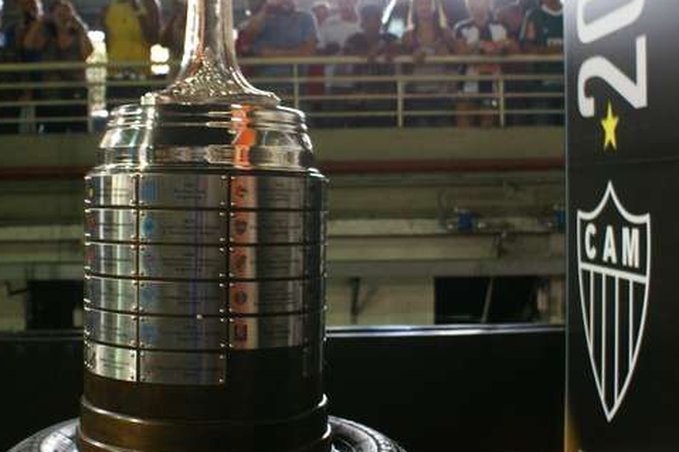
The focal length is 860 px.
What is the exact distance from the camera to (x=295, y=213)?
1.10 meters

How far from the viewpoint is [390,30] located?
7152 mm

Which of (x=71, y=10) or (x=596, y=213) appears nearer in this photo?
(x=596, y=213)

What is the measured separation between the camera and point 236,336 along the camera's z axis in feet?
3.48

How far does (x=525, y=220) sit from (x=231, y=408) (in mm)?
5324

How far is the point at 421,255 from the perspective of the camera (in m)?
6.16

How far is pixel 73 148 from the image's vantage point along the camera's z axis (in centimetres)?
629

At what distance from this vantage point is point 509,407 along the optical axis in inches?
94.8

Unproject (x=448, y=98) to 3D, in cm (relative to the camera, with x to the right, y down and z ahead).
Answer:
(83, -98, 665)

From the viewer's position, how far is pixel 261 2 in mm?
6297

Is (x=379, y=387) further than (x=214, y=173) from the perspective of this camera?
Yes

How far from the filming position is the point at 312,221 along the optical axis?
1140 millimetres

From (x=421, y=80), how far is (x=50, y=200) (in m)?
2.81

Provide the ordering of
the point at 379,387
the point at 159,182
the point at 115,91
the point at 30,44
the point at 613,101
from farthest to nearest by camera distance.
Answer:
the point at 115,91, the point at 30,44, the point at 379,387, the point at 613,101, the point at 159,182

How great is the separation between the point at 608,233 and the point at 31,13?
5.69 meters

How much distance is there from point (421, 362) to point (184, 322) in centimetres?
142

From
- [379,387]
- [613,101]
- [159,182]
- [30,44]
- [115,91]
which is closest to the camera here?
[159,182]

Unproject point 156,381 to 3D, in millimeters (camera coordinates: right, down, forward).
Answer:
(-227, 194, 1060)

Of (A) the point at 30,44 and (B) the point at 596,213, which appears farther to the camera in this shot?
(A) the point at 30,44

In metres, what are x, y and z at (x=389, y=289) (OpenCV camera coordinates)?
(0.34, 0.45, 6.10)

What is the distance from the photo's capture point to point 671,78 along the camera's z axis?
1.31 metres

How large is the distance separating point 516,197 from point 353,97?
1430mm

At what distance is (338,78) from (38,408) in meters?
4.29
